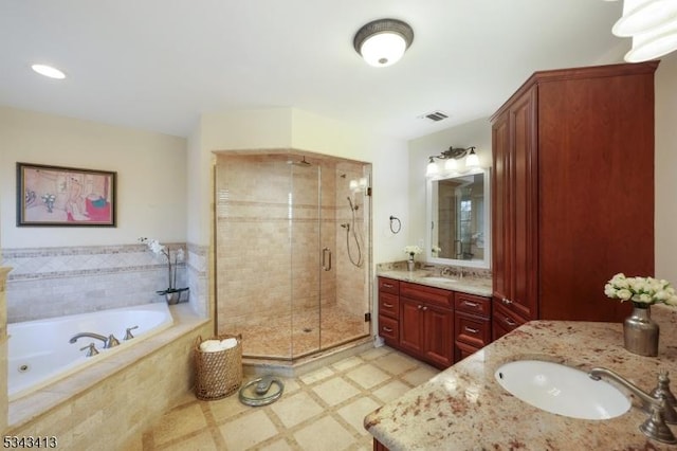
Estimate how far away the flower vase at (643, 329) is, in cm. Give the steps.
Opposite edges: (641, 303), (641, 356)
Real size ≈ 21.5 cm
Size in pixels = 356 - 303 = 53 px
Focal length ≈ 270 px
Depth = focal length * real size / size in pixels = 270 * 21.5 / 53 = 109.5 cm
